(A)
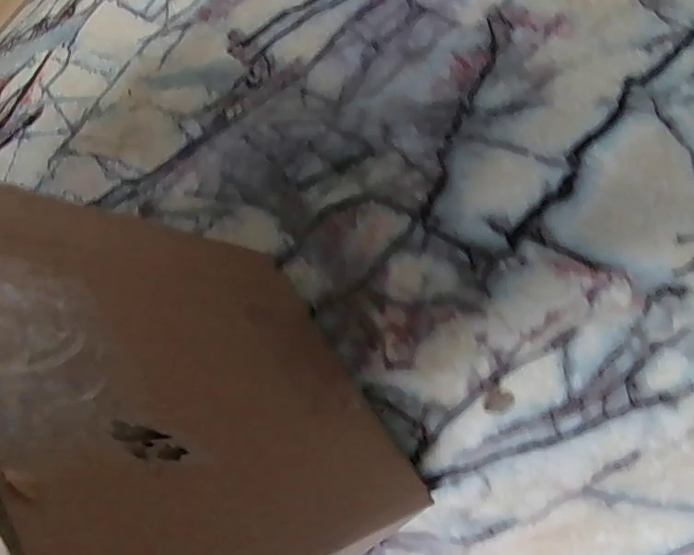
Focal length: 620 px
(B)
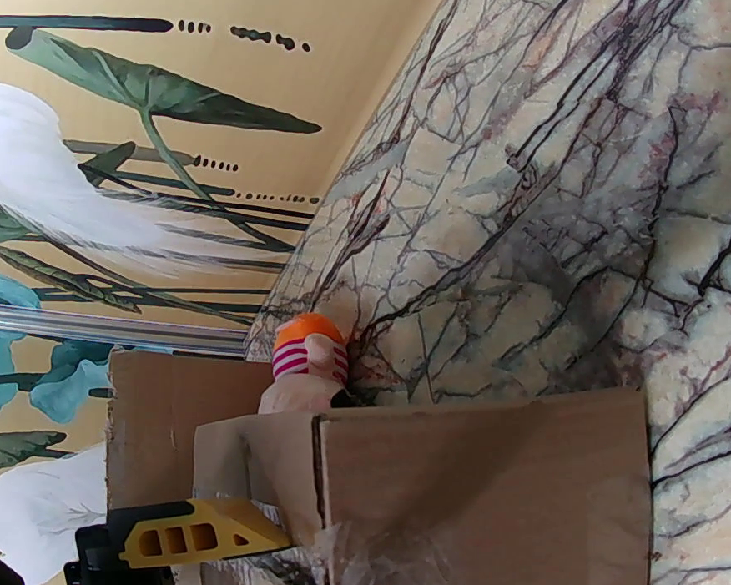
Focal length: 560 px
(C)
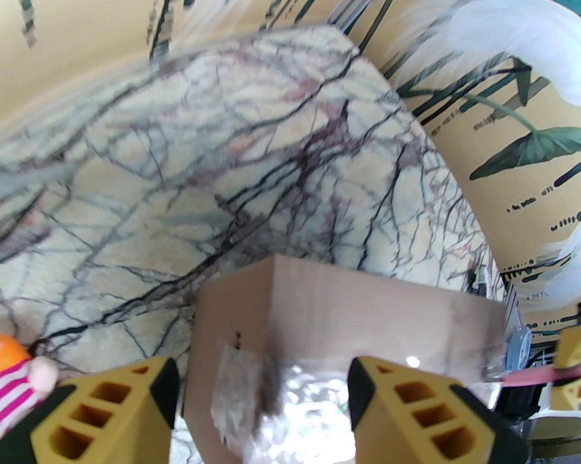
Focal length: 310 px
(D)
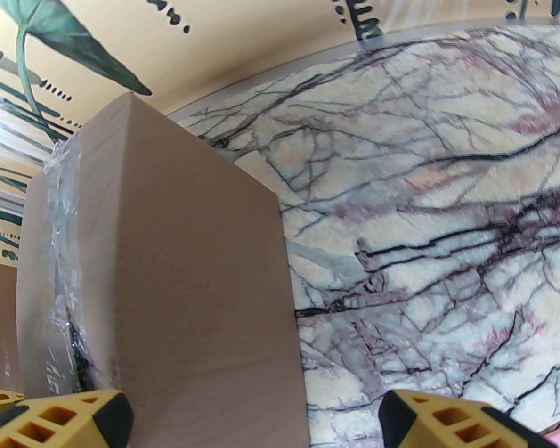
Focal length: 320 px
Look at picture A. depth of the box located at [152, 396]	15.3 cm.
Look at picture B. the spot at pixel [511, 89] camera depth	36.1 cm.
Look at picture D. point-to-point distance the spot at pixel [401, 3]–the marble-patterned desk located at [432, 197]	20.4 cm.
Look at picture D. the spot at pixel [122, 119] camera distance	12.7 cm.
